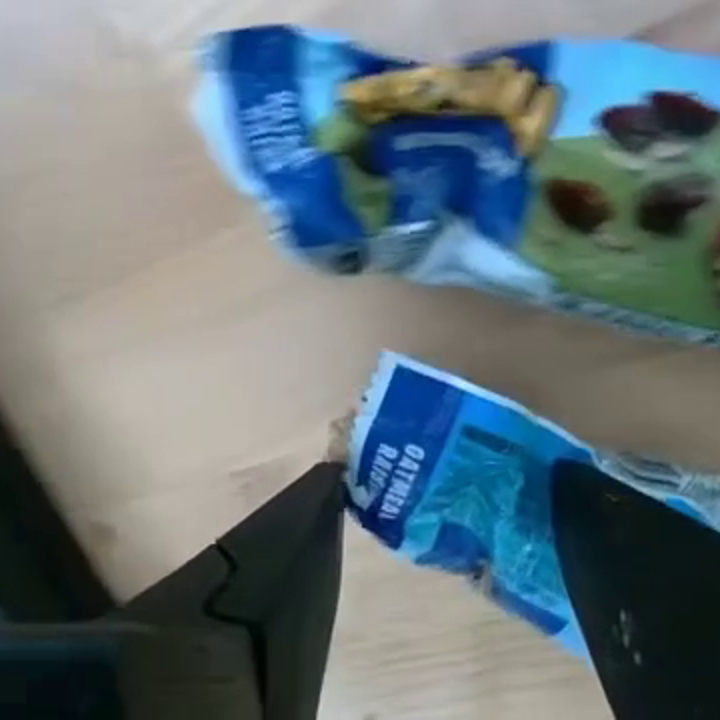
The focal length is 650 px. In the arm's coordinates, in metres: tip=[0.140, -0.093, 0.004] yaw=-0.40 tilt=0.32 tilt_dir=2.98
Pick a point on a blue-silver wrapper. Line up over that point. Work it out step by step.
Blue-silver wrapper: pixel (469, 481)
Going straight down, the gripper lands at: (443, 479)
Offset right in the image ≈ 0.006 m
Offset up in the image ≈ 0.005 m
Image right, in the arm's axes = (cos(yaw), sin(yaw)) = (cos(-0.40), sin(-0.40)) = (0.921, -0.389)
Image up, in the arm's axes = (-sin(yaw), cos(yaw)) = (0.389, 0.921)
Move = offset right × image right + offset up × image up = 0.006 × (0.921, -0.389) + 0.005 × (0.389, 0.921) = (0.007, 0.002) m
Target = tip + move = (0.140, -0.093) + (0.007, 0.002) = (0.147, -0.091) m
Distance to move = √(0.007² + 0.002²) = 0.007 m
Lined up to begin with (within 0.02 m)? 0.007 < 0.02, so yes
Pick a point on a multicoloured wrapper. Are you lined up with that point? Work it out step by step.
Multicoloured wrapper: pixel (679, 201)
Going straight down, the gripper lands at: (443, 479)
Offset right in the image ≈ 0.030 m
Offset up in the image ≈ 0.046 m
Image right, in the arm's axes = (cos(yaw), sin(yaw)) = (cos(-0.40), sin(-0.40)) = (0.921, -0.389)
Image up, in the arm's axes = (-sin(yaw), cos(yaw)) = (0.389, 0.921)
Move = offset right × image right + offset up × image up = 0.030 × (0.921, -0.389) + 0.046 × (0.389, 0.921) = (0.046, 0.031) m
Target = tip + move = (0.140, -0.093) + (0.046, 0.031) = (0.186, -0.062) m
Distance to move = √(0.046² + 0.031²) = 0.055 m
Lined up (within 0.02 m)? 0.055 ≥ 0.02, so no
